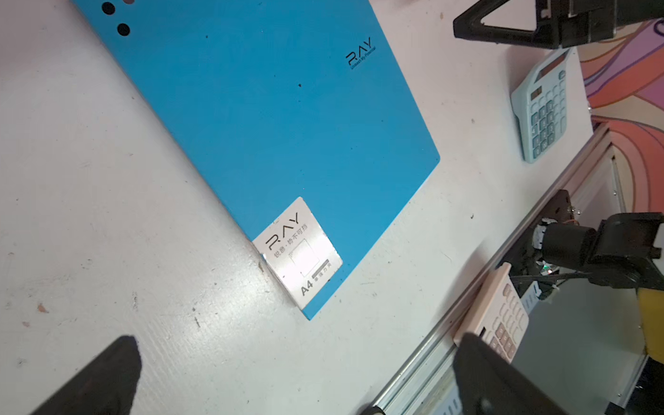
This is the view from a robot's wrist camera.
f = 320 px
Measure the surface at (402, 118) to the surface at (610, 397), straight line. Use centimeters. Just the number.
80.2

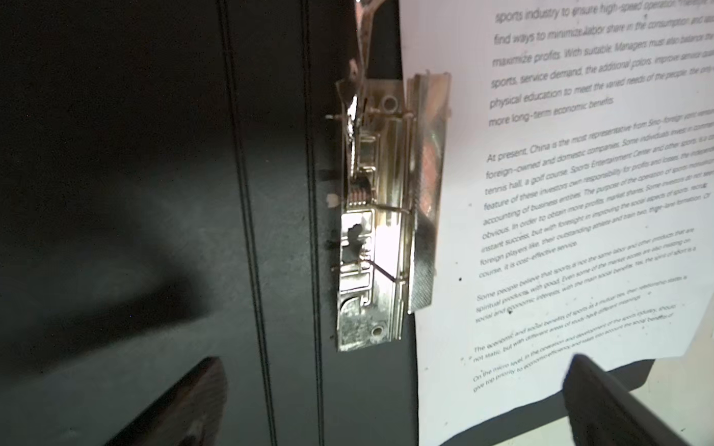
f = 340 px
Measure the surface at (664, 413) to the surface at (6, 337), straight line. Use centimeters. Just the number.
42.3

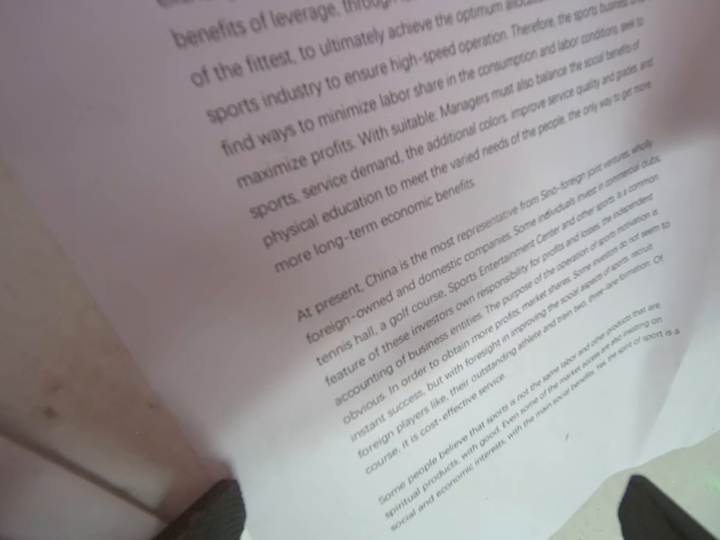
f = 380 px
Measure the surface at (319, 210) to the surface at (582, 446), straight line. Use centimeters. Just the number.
14.8

